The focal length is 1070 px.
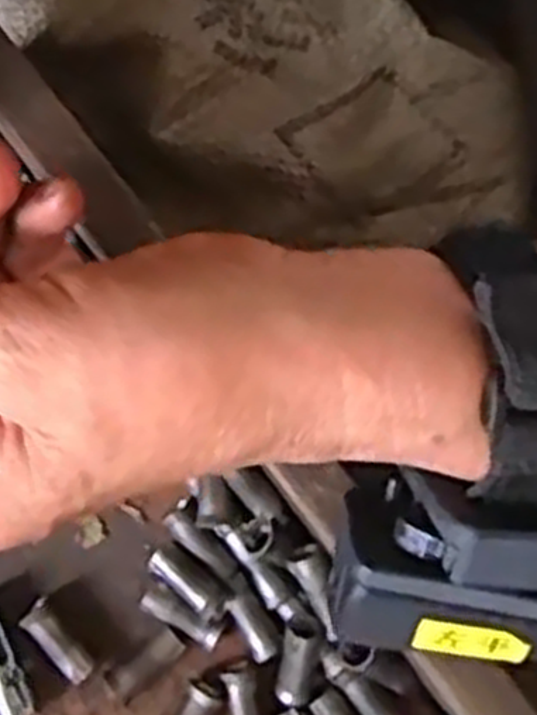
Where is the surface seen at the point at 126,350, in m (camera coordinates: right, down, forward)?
(-0.028, -0.001, 0.211)

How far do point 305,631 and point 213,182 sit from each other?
0.448 ft

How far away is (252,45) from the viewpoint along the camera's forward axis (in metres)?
0.348

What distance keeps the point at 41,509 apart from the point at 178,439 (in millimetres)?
34

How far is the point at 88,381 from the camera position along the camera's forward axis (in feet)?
0.699

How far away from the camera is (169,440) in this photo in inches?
8.69

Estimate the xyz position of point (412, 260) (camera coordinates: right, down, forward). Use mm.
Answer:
(33, -23, 253)

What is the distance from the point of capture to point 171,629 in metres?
0.327

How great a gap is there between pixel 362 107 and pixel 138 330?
6.44 inches

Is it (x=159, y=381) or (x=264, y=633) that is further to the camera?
(x=264, y=633)

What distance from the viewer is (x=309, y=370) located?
0.220 meters

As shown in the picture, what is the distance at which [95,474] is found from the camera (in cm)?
22.5

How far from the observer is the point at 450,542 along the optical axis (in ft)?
0.804

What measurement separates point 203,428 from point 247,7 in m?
0.181

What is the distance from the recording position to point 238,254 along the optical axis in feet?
0.805

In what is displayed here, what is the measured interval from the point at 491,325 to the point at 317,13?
169 millimetres

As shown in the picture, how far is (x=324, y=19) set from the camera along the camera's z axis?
355 millimetres

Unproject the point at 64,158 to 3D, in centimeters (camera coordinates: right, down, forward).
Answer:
(-5.5, -5.4, 28.4)

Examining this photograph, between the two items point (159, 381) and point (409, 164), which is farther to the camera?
point (409, 164)

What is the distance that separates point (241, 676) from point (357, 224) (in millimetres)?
139
